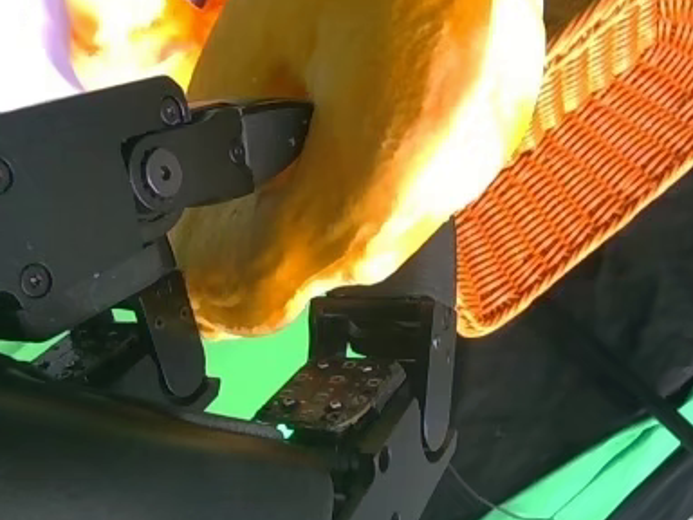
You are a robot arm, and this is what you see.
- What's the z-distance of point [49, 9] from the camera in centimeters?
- 27.7 cm
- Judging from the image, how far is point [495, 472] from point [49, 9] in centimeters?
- 73.3 cm
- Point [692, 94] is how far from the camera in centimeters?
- 51.0 cm
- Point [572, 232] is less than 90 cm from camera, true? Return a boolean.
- true
